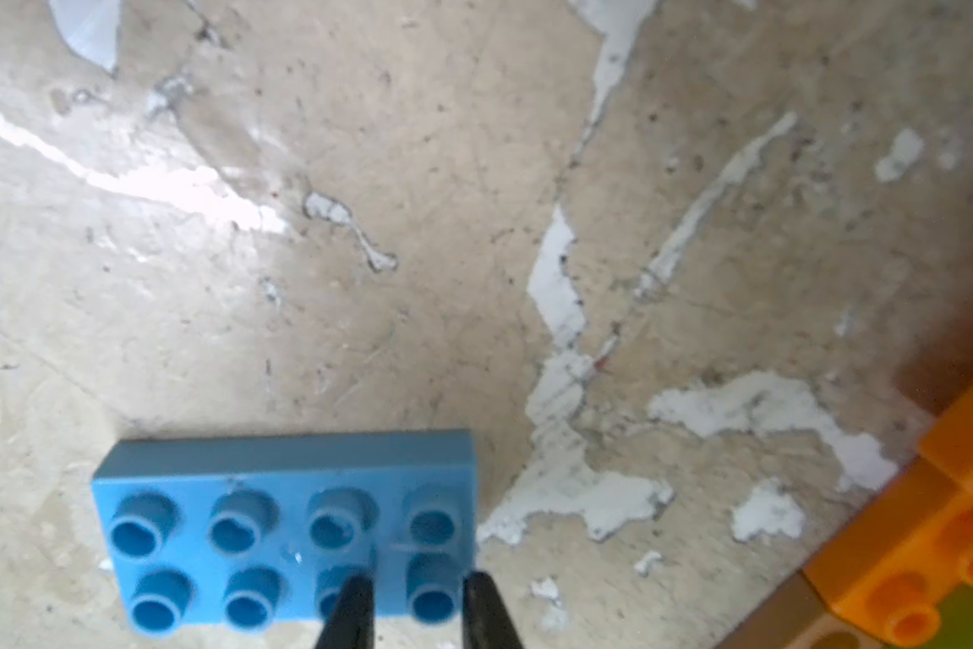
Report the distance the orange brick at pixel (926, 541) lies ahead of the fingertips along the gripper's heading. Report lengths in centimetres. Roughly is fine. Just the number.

1

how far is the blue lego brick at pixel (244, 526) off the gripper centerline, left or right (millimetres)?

left by 29

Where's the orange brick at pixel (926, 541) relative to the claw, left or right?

right

